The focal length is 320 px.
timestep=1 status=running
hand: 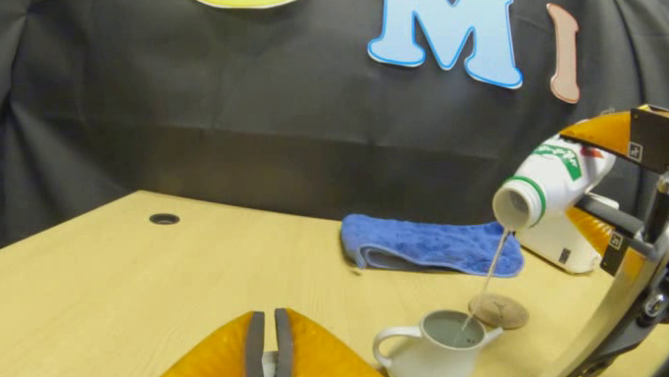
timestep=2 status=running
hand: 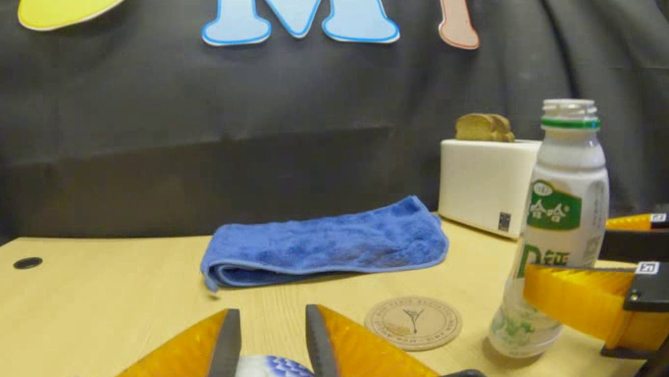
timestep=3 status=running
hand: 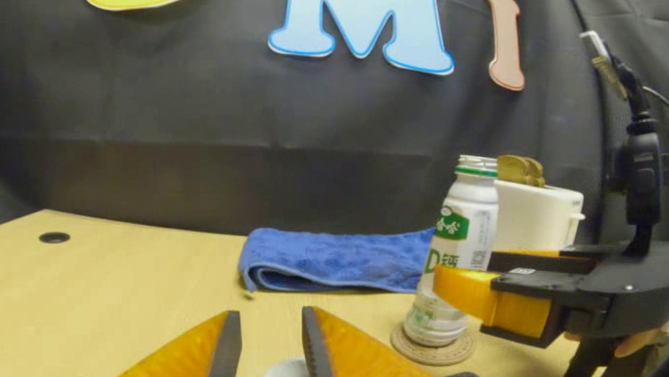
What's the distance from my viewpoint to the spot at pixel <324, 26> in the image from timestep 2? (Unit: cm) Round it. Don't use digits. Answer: Fifty-one centimetres
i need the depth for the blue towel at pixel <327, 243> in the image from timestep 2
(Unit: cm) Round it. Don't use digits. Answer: Forty-one centimetres
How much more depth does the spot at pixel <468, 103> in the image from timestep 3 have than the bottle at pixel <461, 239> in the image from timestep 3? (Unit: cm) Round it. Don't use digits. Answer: Thirty-seven centimetres
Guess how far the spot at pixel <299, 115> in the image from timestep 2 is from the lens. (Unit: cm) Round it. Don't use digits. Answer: Fifty-three centimetres
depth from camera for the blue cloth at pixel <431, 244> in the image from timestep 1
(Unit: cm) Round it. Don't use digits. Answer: Fifty-one centimetres
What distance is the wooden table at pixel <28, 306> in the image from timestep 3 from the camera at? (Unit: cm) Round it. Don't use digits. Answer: Eighteen centimetres
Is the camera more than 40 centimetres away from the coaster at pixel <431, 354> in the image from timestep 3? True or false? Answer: False
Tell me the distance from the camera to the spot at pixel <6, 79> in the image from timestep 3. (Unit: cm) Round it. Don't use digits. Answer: Thirty-three centimetres
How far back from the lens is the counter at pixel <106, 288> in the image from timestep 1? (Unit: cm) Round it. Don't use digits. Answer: Twenty-six centimetres
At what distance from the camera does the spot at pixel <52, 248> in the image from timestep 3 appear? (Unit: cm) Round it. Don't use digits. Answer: Thirty-two centimetres
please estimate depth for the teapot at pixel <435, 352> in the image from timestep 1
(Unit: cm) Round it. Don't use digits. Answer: Nineteen centimetres
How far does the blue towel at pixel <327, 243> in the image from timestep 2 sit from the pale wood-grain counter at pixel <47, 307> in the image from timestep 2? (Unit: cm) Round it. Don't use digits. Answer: Thirty-seven centimetres
